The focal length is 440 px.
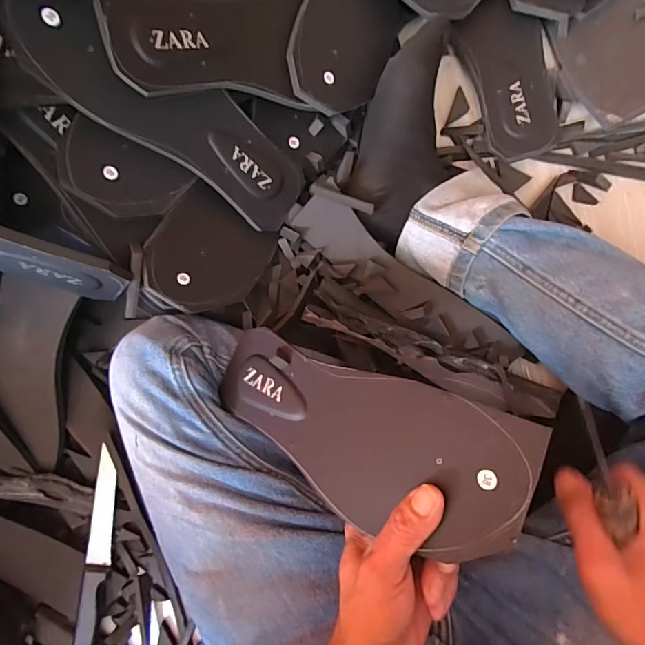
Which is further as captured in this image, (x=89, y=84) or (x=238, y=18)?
(x=238, y=18)

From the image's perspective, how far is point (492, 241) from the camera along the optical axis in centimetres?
39.2

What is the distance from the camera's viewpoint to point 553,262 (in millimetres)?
376

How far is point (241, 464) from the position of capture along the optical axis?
1.178 ft

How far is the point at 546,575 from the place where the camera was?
336mm

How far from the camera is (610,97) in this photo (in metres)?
0.436

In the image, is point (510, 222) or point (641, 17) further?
point (641, 17)

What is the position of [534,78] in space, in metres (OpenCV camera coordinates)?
(0.222, -0.255, 0.451)

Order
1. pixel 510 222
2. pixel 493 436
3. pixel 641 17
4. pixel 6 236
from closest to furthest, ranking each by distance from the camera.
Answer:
pixel 493 436 < pixel 6 236 < pixel 510 222 < pixel 641 17

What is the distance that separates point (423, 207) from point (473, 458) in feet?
0.805

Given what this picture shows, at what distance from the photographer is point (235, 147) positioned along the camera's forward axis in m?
0.400

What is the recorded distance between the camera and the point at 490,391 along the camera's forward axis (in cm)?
42.1

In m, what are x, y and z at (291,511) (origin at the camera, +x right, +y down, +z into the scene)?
(-0.025, 0.155, 0.358)

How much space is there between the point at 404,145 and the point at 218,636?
464 millimetres

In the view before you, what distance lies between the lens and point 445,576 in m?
0.262

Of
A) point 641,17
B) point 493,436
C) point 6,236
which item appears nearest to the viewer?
point 493,436

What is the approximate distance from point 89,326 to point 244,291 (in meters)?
0.193

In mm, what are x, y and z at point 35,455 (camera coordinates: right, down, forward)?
(-306, 141, 468)

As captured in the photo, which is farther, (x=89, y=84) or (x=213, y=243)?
(x=213, y=243)

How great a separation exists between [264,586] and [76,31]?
45.2 centimetres

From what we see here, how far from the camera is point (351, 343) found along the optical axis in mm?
442

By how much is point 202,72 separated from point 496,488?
15.13 inches

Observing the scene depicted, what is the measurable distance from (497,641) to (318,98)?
485 mm
